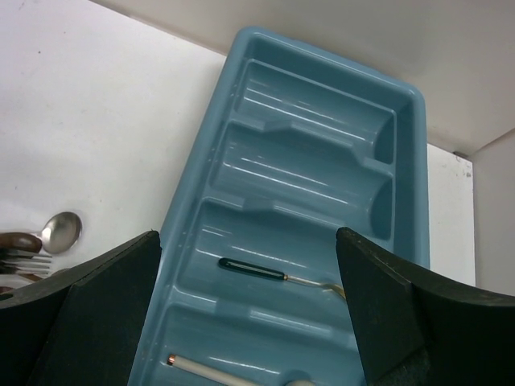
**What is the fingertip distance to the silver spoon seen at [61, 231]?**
12.3 inches

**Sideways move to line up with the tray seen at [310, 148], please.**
Right 3.0 inches

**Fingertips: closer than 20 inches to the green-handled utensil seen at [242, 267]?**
Yes

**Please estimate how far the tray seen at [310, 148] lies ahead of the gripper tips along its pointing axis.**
9.8 inches

